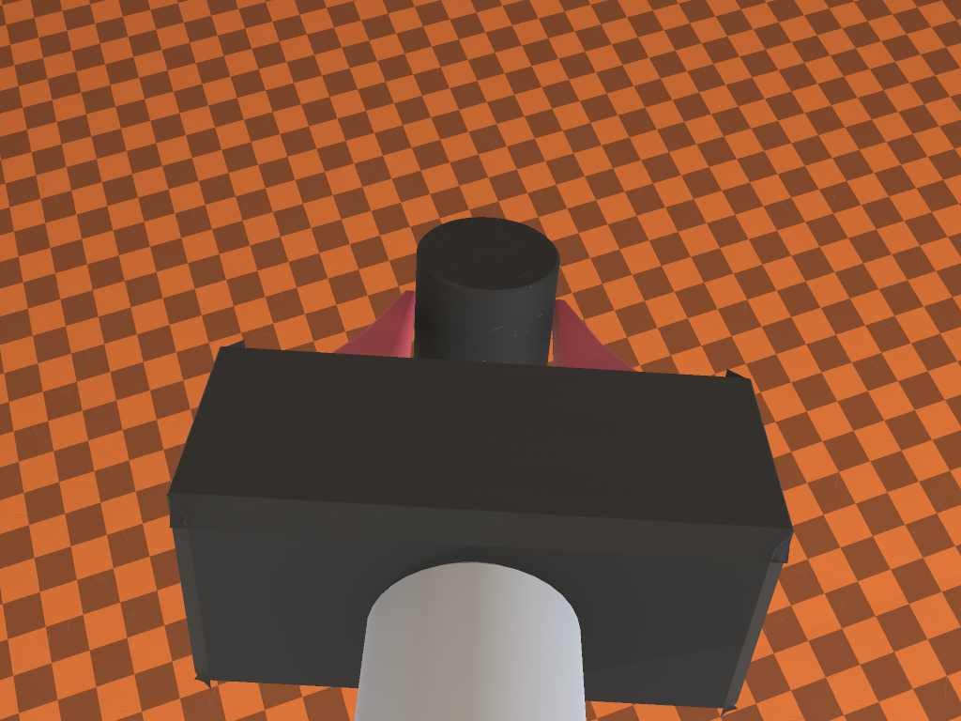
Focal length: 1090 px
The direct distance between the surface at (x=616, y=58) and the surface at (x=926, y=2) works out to 0.50m.
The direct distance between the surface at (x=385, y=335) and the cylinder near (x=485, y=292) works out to 0.03m.
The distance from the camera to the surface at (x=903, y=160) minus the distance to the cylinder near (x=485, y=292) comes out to 1.24m.
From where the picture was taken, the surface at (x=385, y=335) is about 0.29m away.
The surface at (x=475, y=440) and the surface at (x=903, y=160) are 1.47m apart.
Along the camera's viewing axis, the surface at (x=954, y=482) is 1.32m out.
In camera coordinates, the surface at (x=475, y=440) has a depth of 0.24m.
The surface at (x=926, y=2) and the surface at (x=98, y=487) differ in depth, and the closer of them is the surface at (x=98, y=487).
